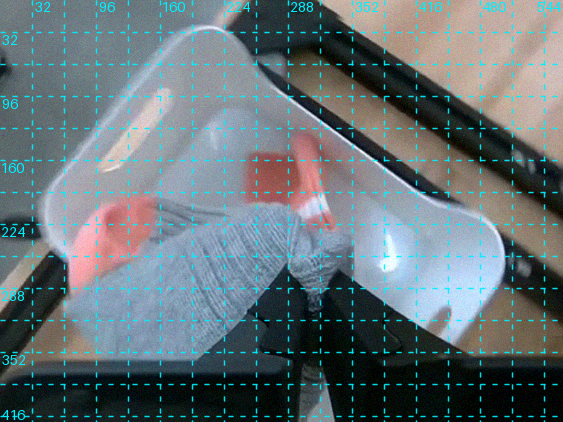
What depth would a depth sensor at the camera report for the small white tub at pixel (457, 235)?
0.192 m
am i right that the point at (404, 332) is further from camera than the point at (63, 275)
no
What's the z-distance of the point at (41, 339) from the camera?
0.265 m
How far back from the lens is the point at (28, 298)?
0.257 m
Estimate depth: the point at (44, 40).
1.274 m
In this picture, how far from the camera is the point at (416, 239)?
0.248 m
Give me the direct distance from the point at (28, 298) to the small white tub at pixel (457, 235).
0.275 m
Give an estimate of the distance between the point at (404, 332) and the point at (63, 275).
0.259 m
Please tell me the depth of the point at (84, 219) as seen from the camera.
0.205 m
